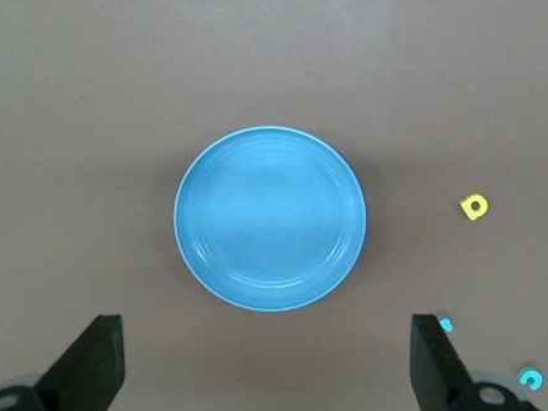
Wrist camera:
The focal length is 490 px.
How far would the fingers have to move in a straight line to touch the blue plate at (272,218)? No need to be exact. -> 14 inches.
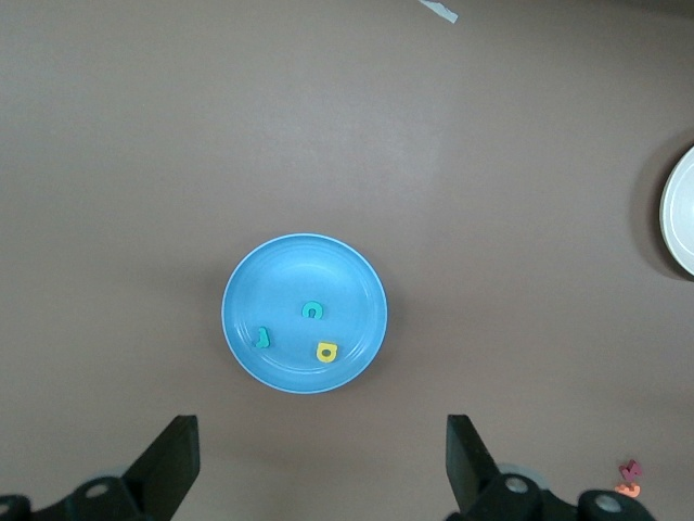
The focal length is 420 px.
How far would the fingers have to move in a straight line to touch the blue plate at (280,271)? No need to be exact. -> 14 inches.
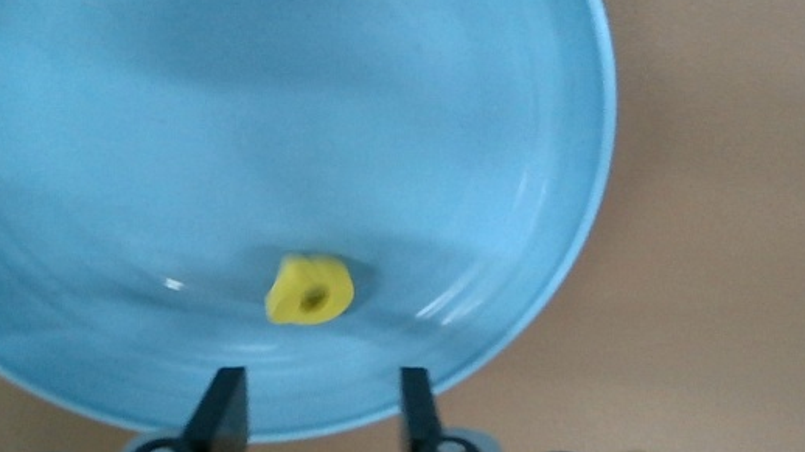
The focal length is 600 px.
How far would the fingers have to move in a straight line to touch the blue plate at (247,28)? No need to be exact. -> 4 inches.
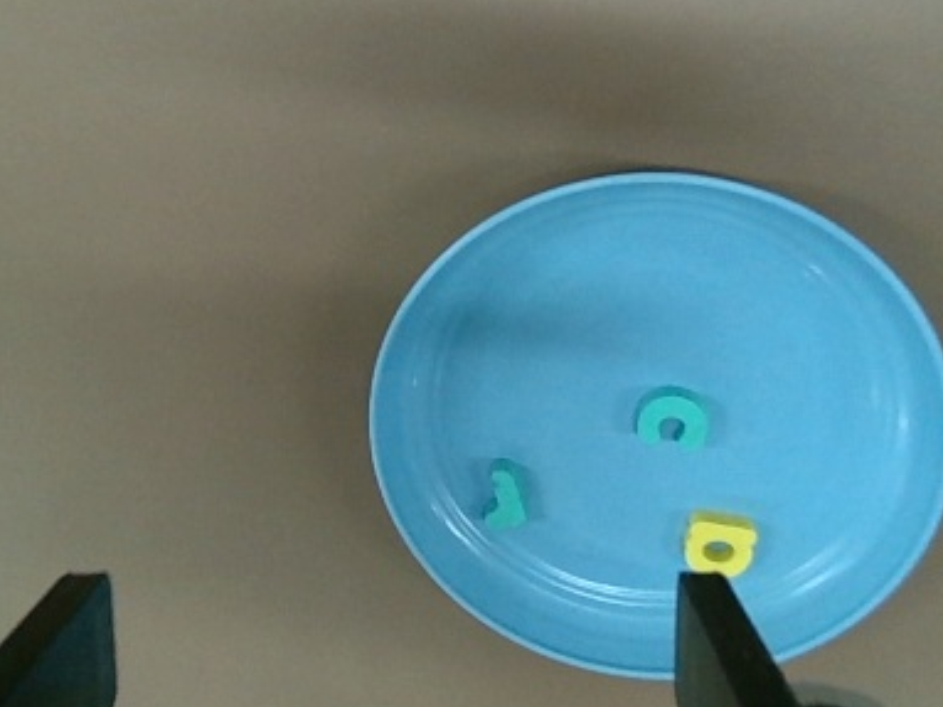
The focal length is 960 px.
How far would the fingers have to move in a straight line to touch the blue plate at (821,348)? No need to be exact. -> 8 inches.
